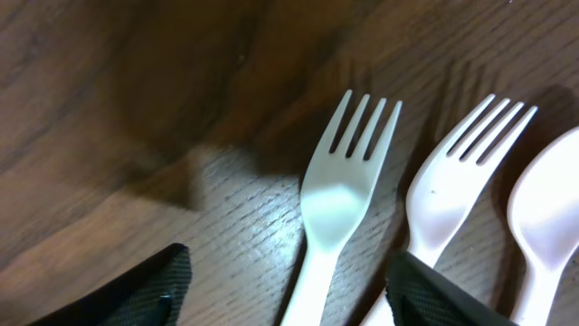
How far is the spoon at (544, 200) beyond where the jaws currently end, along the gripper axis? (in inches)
0.8 in along the approach axis.

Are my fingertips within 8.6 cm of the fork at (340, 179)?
yes

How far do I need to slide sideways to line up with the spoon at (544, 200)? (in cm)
Around 9.5 cm to the right.

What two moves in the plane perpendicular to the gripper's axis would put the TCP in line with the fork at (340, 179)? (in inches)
Move 0.8 in to the right and 0.8 in up.

